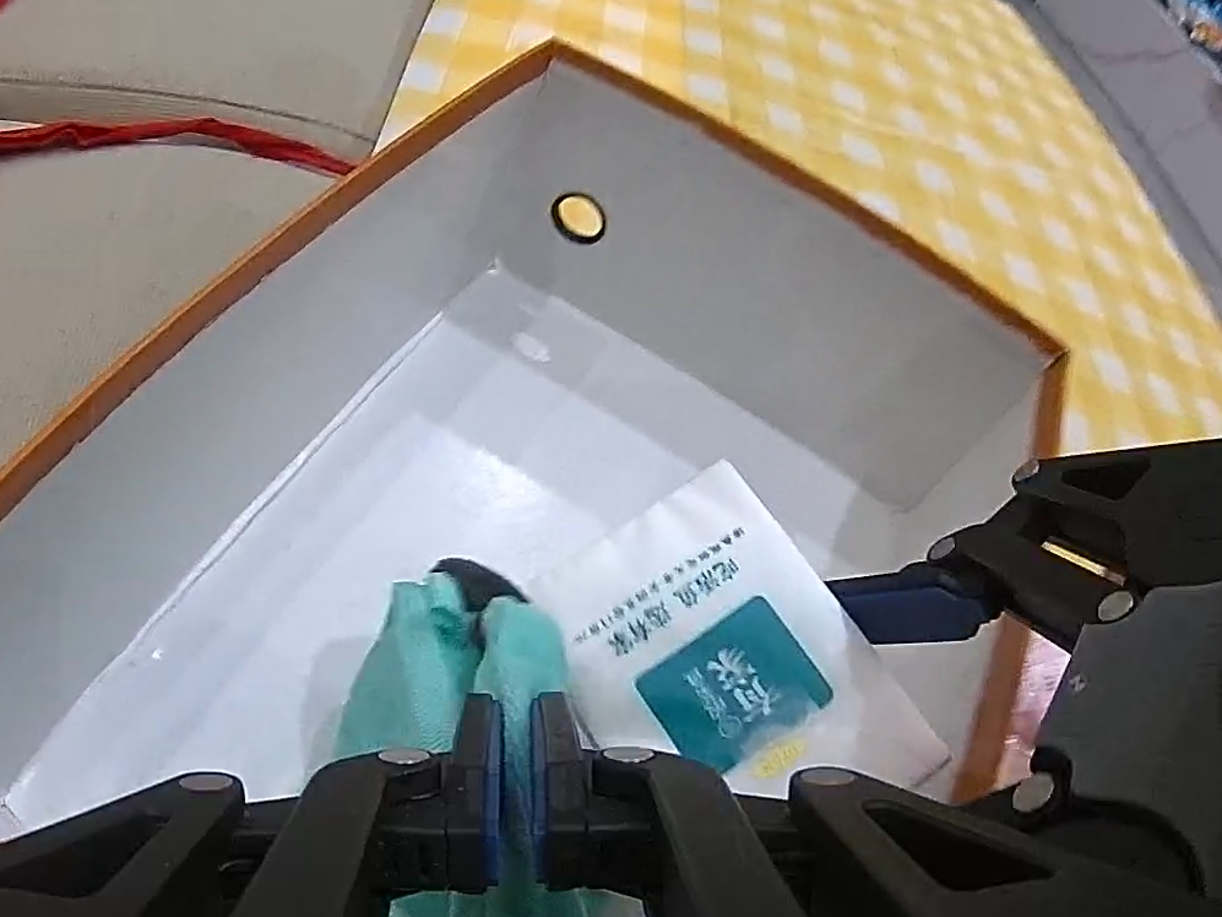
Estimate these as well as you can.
Input: How wide is the teal card from the gripper's point of view?
Output: 3.8 cm
Input: checking depth order, the teal card or the box nearer the camera?
Output: the teal card
